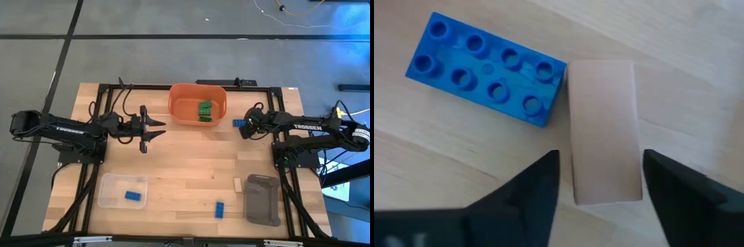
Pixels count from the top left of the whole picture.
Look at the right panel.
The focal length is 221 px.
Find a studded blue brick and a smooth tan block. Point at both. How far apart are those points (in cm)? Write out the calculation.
Studded blue brick: pixel (485, 65), depth ≈ 9.8 cm
Smooth tan block: pixel (603, 130), depth ≈ 9.4 cm
Difference in the image plane ≈ 6.0 cm
Depth difference = 9.8 - 9.4 = 0.4 cm
Straight-line distance = √(difference in the image plane² + depth difference²) = √(6.0² + 0.4²) = 6.0 cm
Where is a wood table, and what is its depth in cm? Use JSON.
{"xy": [721, 75], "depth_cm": 13.4}
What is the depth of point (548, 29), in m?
0.12
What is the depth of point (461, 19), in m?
0.12
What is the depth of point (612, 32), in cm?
12.8
